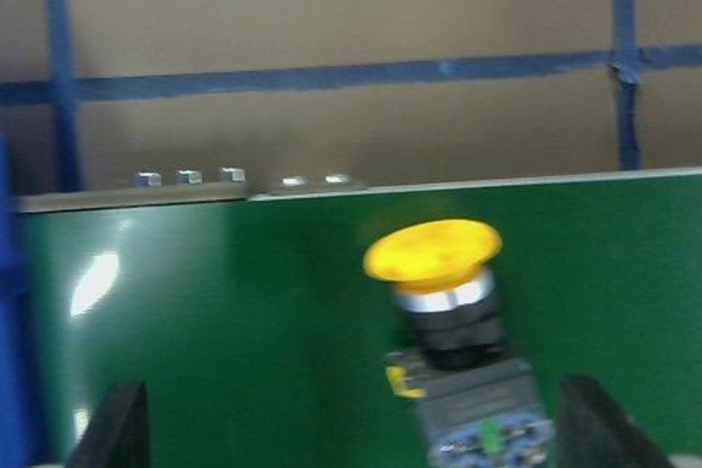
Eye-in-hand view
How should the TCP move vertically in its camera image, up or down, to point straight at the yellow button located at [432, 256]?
up

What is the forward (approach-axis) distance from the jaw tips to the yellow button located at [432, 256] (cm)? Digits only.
6

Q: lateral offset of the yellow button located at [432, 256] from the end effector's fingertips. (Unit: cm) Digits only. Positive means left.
-3

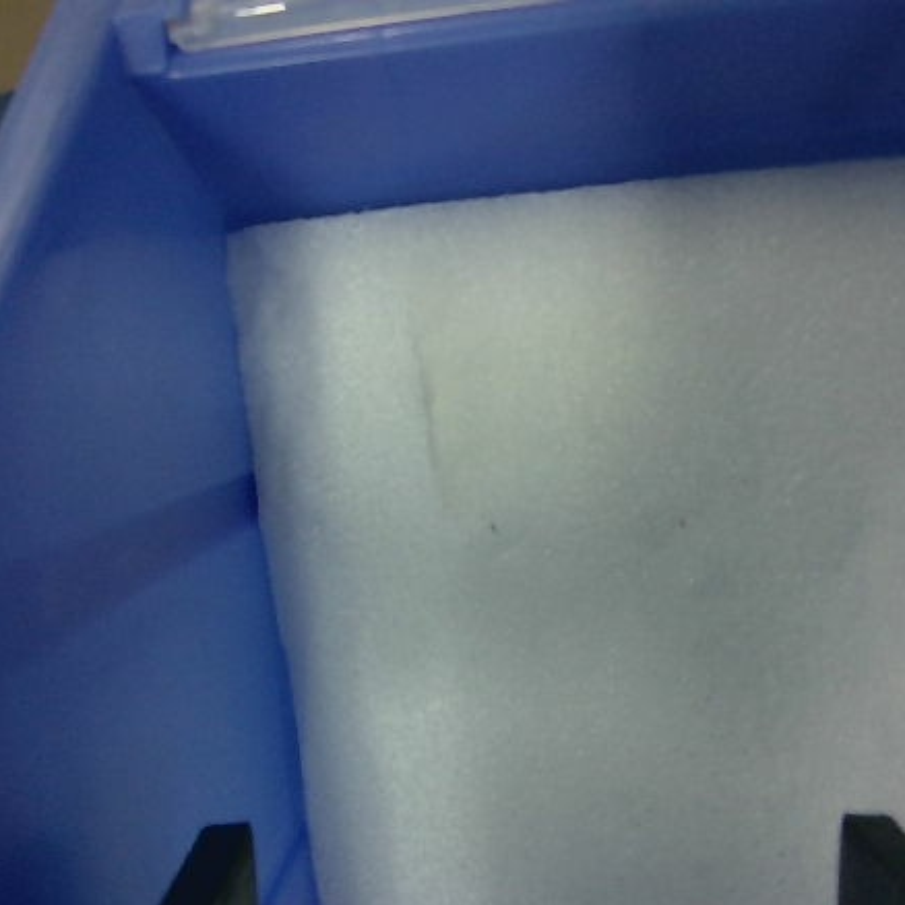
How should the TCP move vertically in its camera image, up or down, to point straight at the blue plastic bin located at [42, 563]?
up

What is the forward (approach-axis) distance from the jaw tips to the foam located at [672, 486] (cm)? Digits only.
5

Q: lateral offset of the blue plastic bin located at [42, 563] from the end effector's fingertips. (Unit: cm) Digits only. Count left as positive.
7

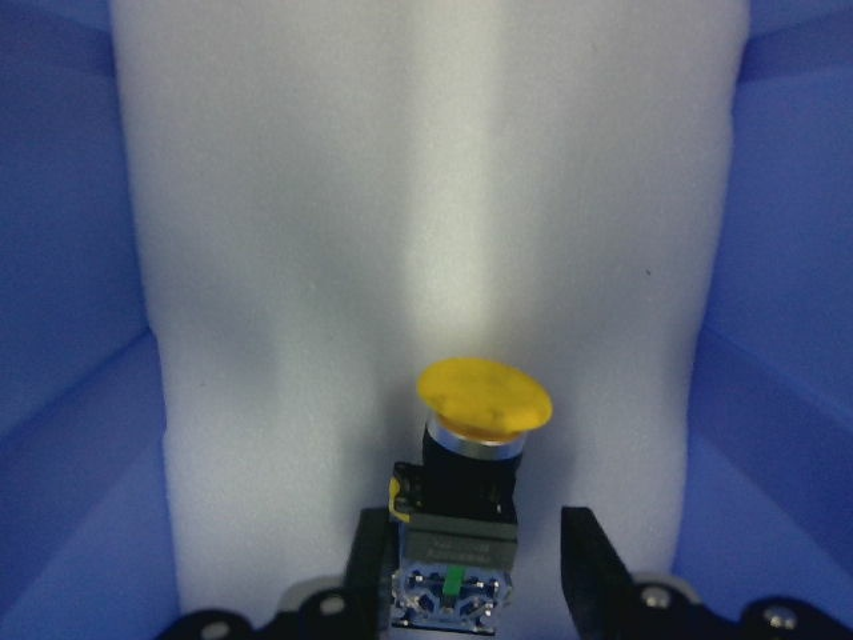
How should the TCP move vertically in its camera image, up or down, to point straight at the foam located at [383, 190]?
up

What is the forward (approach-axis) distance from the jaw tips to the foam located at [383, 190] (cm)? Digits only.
3

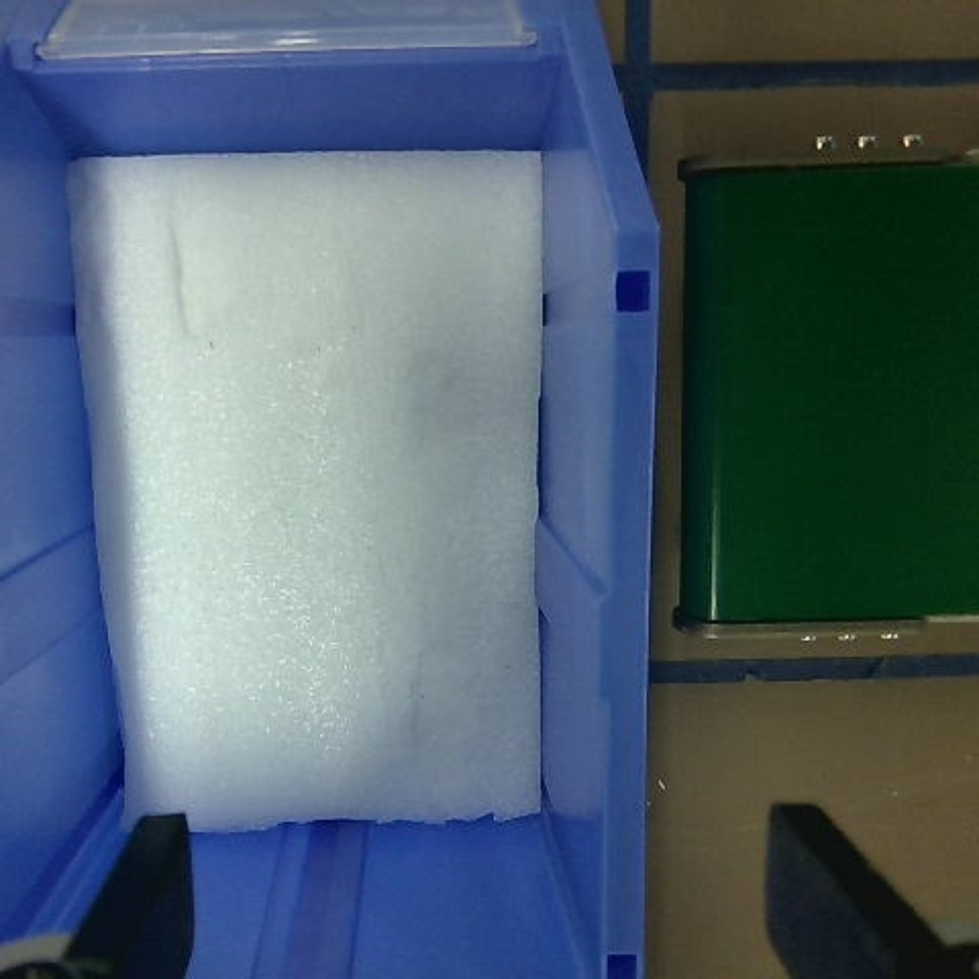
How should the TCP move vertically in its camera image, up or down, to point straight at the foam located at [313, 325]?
up

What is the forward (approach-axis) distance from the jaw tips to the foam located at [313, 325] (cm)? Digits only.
20

